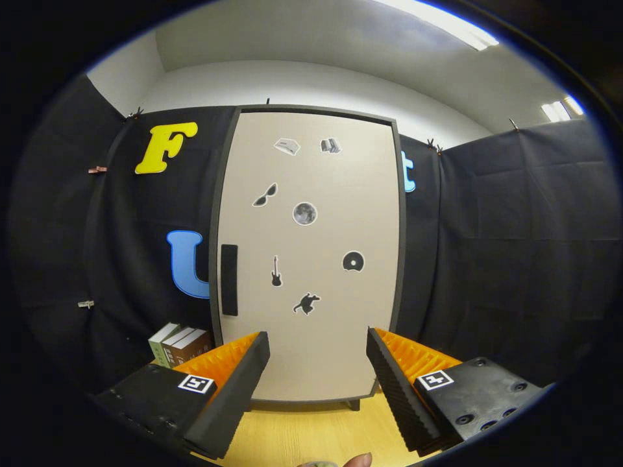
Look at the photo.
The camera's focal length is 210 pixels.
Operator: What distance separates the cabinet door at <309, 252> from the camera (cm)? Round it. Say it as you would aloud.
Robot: Thirty-eight centimetres
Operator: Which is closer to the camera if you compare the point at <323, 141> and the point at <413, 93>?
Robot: The point at <323, 141>
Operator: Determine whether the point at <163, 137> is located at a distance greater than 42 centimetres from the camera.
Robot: Yes
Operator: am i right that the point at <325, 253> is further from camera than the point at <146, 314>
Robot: No
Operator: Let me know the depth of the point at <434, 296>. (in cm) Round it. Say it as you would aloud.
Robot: One hundred centimetres
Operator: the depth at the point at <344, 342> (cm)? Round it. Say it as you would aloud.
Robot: Thirty-eight centimetres
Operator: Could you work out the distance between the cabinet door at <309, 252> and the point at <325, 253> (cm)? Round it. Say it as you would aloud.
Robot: Three centimetres
